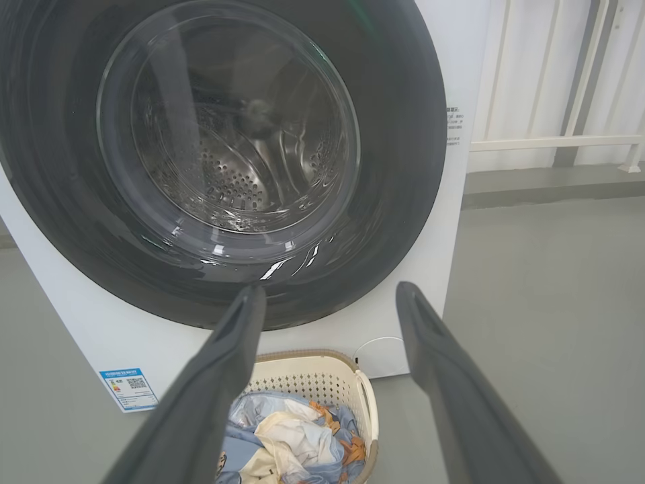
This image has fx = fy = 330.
Distance of the spot at (416, 202) from the lens? (Unit: meters) Number only.
Answer: 0.384
Tell me the distance from the viewpoint to the door located at (407, 167). (Unit: meters) Number only.
Answer: 0.369
Okay, how far behind the spot at (615, 368) does the spot at (4, 301) sit? (Unit: meters) Number only.
Answer: 0.329
distance from the spot at (480, 16) to the door located at (407, 167)? (Unit: meters) Number only.
Answer: 0.175
From the camera's point of view, is the spot at (273, 167) more than 1 m away?
Answer: no
Measure the spot at (424, 437) to the spot at (4, 301), straight line. (Unit: meters) Number only.
Answer: 1.125
Can you estimate how far the spot at (615, 368) is from the spot at (273, 167)? (Unit: meters) Number only.
Answer: 0.734
Out of the spot at (480, 16) and the spot at (424, 437), which is closer in?
Answer: spot at (480, 16)
